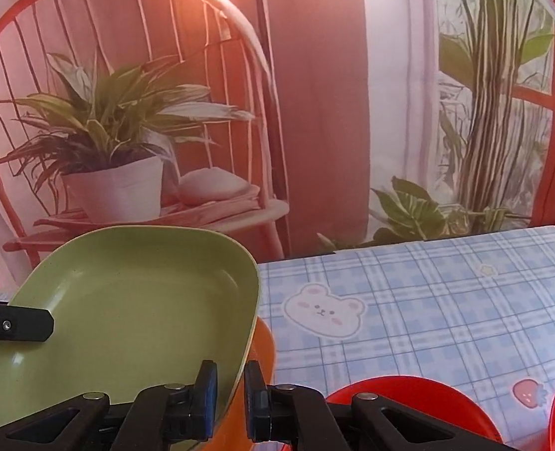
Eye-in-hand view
How far is it from the point at (76,347) over to the point at (67,331) (cm)? Number only.
1.3
am i right that the point at (317,321) is further from camera than the point at (39,197)
No.
Estimate the distance from the camera to the point at (67,331). Answer in cm. Number only.
17.2
Estimate how far from the lens the point at (337,219) is. Answer in cm. Number only.
52.4
What depth does the camera see the point at (143,317) at (cm)? Number only.
17.9
